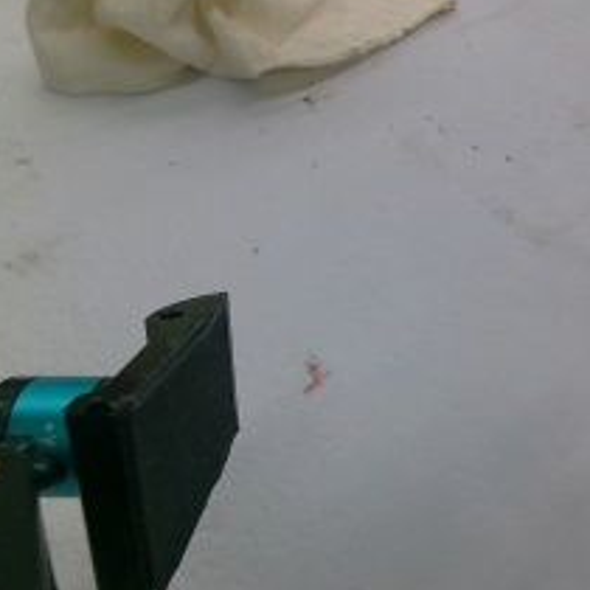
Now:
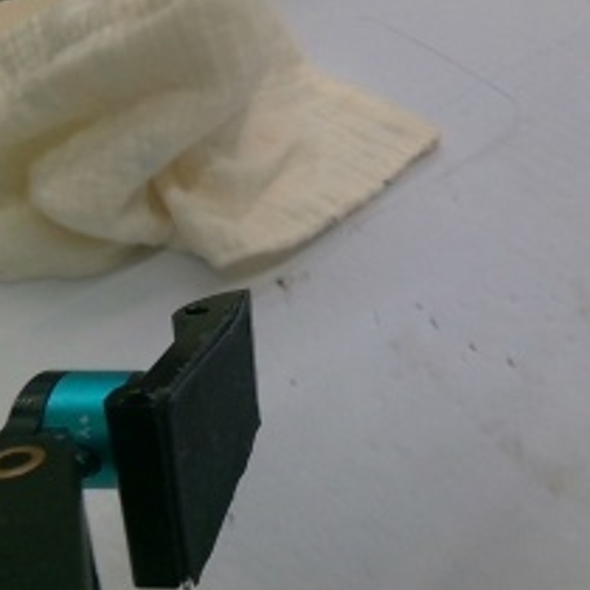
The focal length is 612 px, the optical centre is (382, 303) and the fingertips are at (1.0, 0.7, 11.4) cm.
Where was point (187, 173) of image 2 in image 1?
[228, 0]
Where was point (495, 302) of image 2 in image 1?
[499, 117]
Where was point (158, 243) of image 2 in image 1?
[203, 66]
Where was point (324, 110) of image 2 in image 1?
out of view
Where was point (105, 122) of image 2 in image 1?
out of view
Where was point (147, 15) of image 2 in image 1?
out of view
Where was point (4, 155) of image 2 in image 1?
out of view
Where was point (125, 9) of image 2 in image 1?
out of view
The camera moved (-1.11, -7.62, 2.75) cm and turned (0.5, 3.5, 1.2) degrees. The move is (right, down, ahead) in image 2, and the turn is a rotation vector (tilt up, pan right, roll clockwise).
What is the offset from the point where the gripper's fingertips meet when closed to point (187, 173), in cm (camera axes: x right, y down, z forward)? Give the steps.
In image 1: (228, 0)
Lens distortion: small
Corrected for the turn = (228, 0) rotated by (-0.5, -3.5, -1.2) degrees = (182, 5)
Disparity in y = 5 - 173 = -168 px
Pixels from centre = 5 - 303 = -298 px
Depth = (focal length * move down - pixels from centre * move ahead) / disparity = (612 * (-7.62) - (-298) * 2.75) / (-168) = (-4663.44 - (-819.5)) / (-168) = -3843.94 / (-168) = 22.9 cm
Right of the camera = (x - centre x) * depth / focal length = (187 - 382) * 22.9 / 612 = -7.3 cm
Down from the camera = (y - centre y) * depth / focal length = (173 - 303) * 22.9 / 612 = -4.9 cm
Offset = (right, down, depth) - fingertips = (-7.3, -4.9, 22.9) - (1.0, 0.7, 11.4) = (-8.3, -5.6, 11.5) cm
Between the fingers? no
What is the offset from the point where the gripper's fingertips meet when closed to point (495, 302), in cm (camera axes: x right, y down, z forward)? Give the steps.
In image 1: (499, 117)
Lens distortion: small
Corrected for the turn = (499, 117) rotated by (-0.5, -3.5, -1.2) degrees = (457, 123)
Disparity in y = 123 - 302 = -179 px
Pixels from centre = 123 - 303 = -180 px
Depth = (focal length * move down - pixels from centre * move ahead) / disparity = (612 * (-7.62) - (-180) * 2.75) / (-179) = (-4663.44 - (-495)) / (-179) = -4168.44 / (-179) = 23.3 cm
Right of the camera = (x - centre x) * depth / focal length = (495 - 382) * 23.3 / 612 = 4.3 cm
Down from the camera = (y - centre y) * depth / focal length = (302 - 303) * 23.3 / 612 = 0.0 cm
Offset = (right, down, depth) - fingertips = (4.3, 0.0, 23.3) - (1.0, 0.7, 11.4) = (3.3, -0.7, 11.9) cm
Between the fingers? no
